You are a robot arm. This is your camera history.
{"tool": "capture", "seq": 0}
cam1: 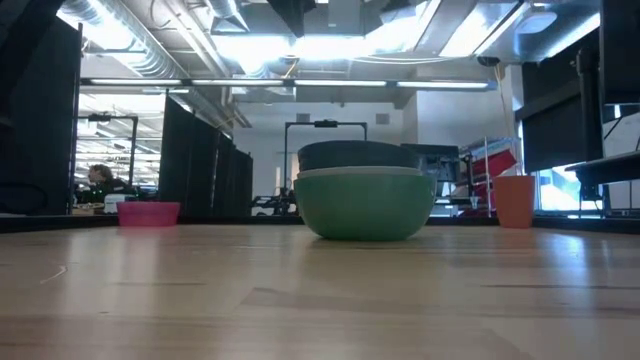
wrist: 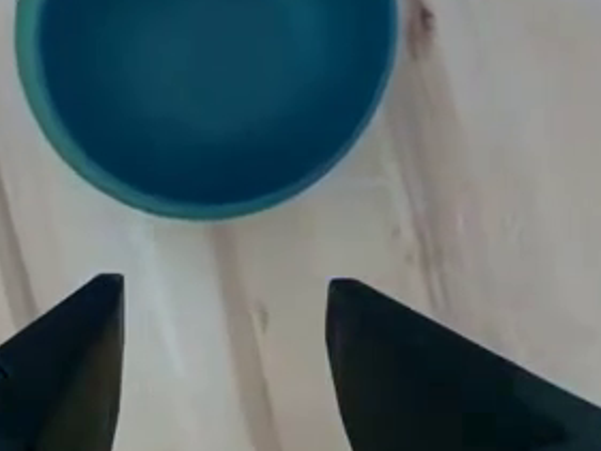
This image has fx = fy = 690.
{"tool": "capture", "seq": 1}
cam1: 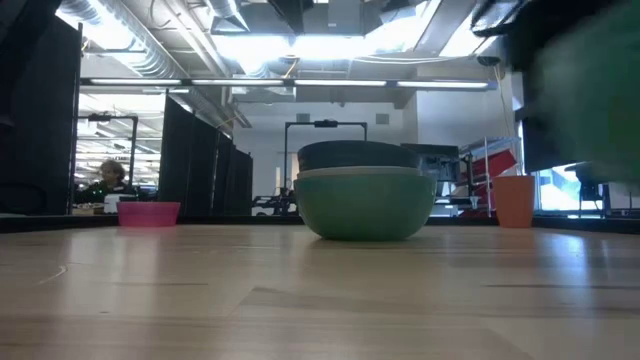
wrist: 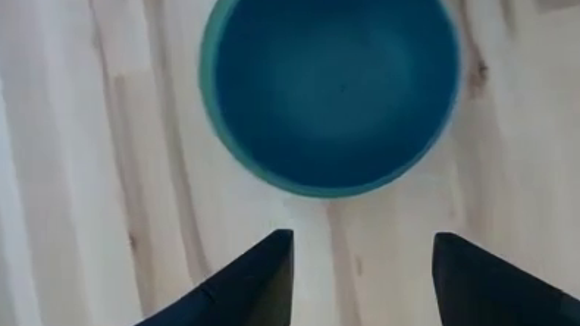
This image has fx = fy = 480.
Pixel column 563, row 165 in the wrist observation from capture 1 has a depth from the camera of 14.6 inches.
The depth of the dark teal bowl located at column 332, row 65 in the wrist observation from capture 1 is 13.6 inches.
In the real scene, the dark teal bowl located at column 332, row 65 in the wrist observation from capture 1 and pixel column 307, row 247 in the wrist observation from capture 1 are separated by 5.9 inches, point to point.
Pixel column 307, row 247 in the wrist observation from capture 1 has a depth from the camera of 15.4 inches.
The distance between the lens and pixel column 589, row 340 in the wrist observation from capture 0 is 16.2 inches.
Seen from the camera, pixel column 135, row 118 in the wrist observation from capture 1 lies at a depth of 16.2 inches.
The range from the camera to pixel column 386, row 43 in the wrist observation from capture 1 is 13.1 inches.
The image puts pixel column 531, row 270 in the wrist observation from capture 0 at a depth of 16.0 inches.
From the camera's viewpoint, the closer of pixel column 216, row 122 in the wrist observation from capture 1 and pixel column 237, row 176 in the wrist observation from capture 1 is pixel column 216, row 122 in the wrist observation from capture 1.
